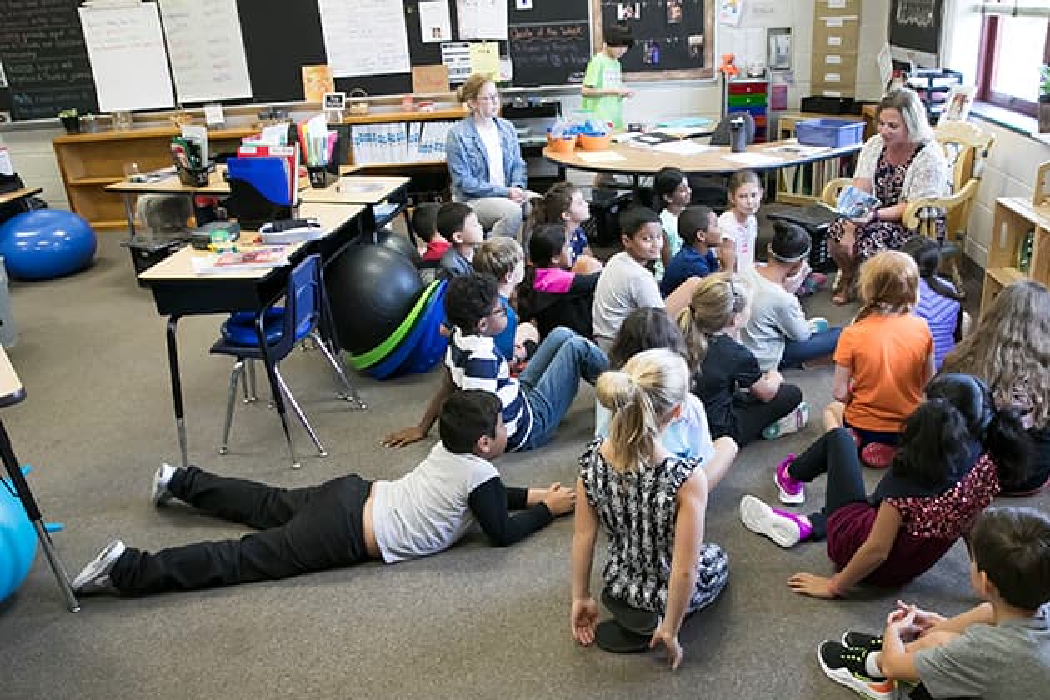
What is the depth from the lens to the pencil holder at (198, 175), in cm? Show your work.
Edges: (177, 173), (215, 171)
Real size across the line of sight ~ 22.2 cm
Size in the image = sqrt((215 - 177)**2 + (173 - 171)**2) = 38 px
Focal length ~ 910 px
Depth = focal length * real size / size in the image = 910 * 22.2 / 38 = 531.6 cm
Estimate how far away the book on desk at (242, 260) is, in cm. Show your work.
Edges: (192, 267), (292, 252)
Real size across the line of sight ~ 38.8 cm
Size in the image = sqrt((292 - 192)**2 + (267 - 252)**2) = 101 px
Depth = focal length * real size / size in the image = 910 * 38.8 / 101 = 349.6 cm
